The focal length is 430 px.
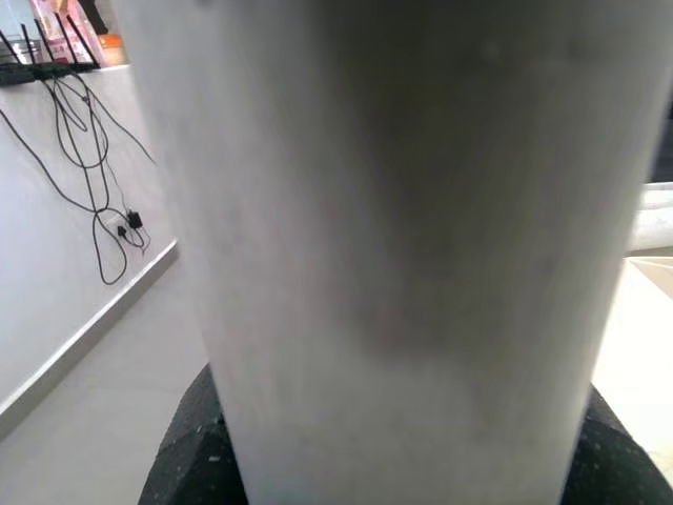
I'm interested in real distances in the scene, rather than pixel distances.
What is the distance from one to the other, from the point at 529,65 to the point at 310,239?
0.115ft

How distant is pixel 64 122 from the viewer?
1.17 m

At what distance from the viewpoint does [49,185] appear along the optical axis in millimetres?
1124

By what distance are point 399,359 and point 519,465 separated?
0.081 feet

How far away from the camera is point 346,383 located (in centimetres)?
6.5

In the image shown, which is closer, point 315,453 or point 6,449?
point 315,453

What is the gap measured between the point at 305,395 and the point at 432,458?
0.89 inches

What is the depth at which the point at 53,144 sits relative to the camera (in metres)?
1.14

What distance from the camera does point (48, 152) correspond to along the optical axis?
3.680 ft

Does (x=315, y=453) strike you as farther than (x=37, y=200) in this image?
No

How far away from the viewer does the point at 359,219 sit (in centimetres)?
5.7

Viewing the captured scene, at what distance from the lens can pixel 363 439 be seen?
0.07m

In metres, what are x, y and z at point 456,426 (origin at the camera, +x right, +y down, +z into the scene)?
(0.018, 0.027, 0.066)

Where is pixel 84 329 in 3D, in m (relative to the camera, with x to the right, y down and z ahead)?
(-0.742, 0.228, 1.224)

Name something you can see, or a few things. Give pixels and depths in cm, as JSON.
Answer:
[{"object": "table leg", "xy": [399, 210], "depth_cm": 5.7}]

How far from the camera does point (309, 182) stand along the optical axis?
57mm

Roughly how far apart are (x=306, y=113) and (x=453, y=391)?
1.78 inches

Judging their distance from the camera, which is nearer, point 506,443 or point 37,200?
point 506,443
